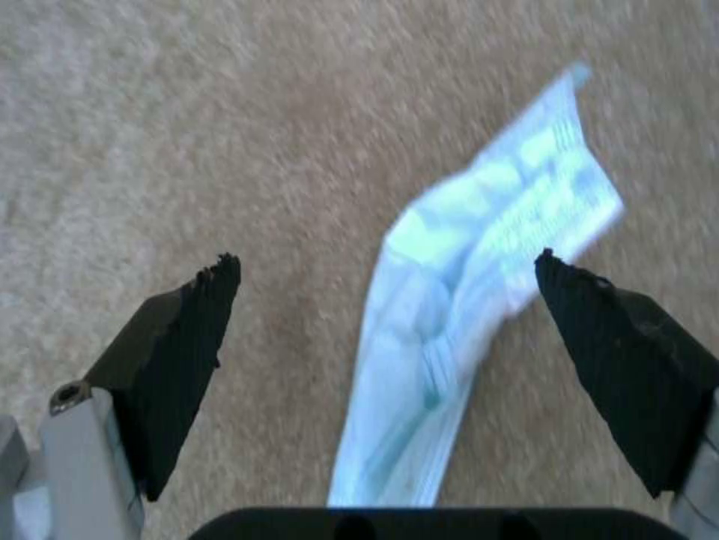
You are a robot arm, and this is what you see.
> What's the distance to the spot at [498, 415] from the camera position?
approx. 15.3 cm
> Depth estimate for the pale blue mask @ [479, 299], please.
approx. 14.9 cm
> Work out how far the spot at [396, 435] is from the camera's viewpoint.
approx. 14.2 cm
> Range to the spot at [109, 49]?
approx. 18.4 cm
> Given the spot at [636, 437] and the spot at [425, 273], return the one closer to the camera.
the spot at [636, 437]
